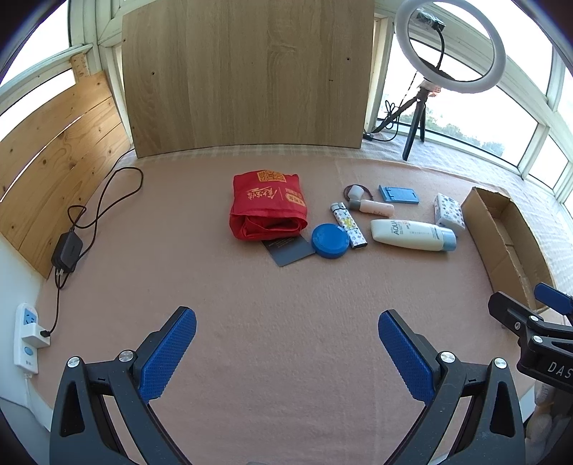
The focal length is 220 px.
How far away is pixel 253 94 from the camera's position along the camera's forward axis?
36.7 cm

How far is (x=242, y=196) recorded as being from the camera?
0.275 metres

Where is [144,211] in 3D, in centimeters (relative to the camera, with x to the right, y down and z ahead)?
(-24.8, -5.6, 32.1)

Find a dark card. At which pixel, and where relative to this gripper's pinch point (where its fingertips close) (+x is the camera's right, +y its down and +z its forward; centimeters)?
(288,250), offset (0.2, -2.6, 14.9)

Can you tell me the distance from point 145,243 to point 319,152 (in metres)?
0.374

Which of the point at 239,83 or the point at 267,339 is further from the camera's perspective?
the point at 239,83

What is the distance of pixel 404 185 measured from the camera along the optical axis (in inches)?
14.79

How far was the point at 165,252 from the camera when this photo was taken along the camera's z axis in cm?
27.5

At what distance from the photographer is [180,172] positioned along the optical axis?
386 mm

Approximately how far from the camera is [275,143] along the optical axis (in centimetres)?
44.6

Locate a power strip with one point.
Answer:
(27, 336)

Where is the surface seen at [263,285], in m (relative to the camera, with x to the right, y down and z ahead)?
(-0.029, 0.049, 0.251)

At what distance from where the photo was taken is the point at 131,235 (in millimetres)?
291

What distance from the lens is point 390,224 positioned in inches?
11.11

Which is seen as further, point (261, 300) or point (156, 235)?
point (156, 235)

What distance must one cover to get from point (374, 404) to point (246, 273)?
21.0 centimetres

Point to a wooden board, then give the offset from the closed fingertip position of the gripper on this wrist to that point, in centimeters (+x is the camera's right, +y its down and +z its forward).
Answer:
(247, 75), offset (-7.9, -36.8, 20.7)

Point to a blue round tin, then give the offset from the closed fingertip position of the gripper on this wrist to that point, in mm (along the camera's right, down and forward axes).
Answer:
(330, 240), offset (55, -39, 145)

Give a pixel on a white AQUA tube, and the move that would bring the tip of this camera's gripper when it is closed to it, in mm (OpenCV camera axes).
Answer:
(412, 234), offset (173, -48, 140)

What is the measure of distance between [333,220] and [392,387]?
0.771 ft

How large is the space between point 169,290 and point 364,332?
23.4 cm

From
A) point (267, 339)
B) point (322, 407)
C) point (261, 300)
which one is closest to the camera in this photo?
point (322, 407)

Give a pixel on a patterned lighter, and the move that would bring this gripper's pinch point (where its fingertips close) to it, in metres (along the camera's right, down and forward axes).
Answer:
(348, 224), offset (0.085, -0.061, 0.166)
